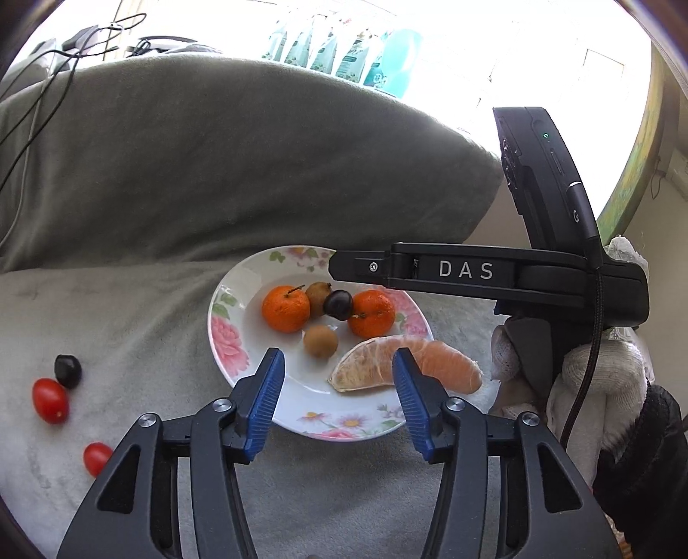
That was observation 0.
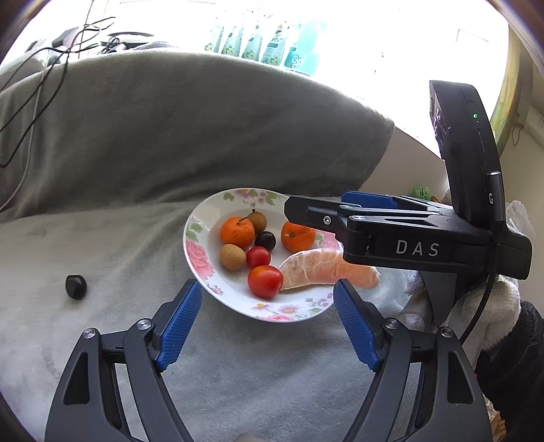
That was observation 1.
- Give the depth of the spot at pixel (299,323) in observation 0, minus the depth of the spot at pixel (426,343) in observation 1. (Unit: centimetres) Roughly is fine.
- 14 centimeters
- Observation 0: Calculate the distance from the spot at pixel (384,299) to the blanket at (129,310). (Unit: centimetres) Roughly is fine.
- 22 centimeters
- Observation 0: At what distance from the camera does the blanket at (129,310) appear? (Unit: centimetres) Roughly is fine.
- 17 centimeters
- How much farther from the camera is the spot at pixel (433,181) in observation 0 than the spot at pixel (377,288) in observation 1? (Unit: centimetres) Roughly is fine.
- 6 centimeters
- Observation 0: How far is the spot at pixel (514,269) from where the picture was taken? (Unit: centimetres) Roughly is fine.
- 8 centimeters
